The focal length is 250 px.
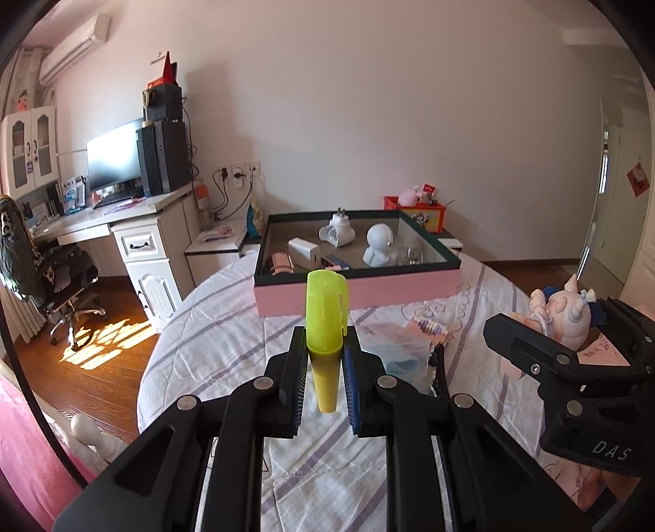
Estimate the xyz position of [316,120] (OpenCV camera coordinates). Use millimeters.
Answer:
(-27, -828, 1234)

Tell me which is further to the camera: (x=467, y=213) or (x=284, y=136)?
(x=467, y=213)

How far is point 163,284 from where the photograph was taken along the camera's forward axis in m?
1.052

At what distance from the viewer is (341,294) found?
10.4cm

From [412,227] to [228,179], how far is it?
1212 millimetres

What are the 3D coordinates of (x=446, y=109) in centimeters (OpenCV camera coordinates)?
(78.0, -99.9, 120.5)

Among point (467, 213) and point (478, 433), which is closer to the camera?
point (478, 433)

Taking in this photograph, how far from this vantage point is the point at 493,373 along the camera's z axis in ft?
0.693

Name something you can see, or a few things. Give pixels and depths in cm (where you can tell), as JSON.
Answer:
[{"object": "bed", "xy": [213, 348], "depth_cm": 25.8}, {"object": "white charger block", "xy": [304, 254], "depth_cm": 39.1}, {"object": "black office chair", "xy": [45, 282]}, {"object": "yellow highlighter", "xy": [326, 323], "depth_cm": 10.0}, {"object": "white round-headed figurine", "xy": [380, 246], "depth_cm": 38.3}, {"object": "white plug adapter", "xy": [338, 231], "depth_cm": 46.0}]

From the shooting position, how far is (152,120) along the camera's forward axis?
34.55 inches

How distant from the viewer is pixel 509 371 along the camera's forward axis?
0.425 ft

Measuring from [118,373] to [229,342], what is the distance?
1.251m

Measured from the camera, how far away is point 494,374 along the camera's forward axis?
0.687 ft

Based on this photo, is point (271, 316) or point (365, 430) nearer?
point (365, 430)

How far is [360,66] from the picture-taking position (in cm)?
108.1

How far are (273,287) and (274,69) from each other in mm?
1386

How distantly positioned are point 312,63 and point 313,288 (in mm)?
1503

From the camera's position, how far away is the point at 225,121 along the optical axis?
1.183m
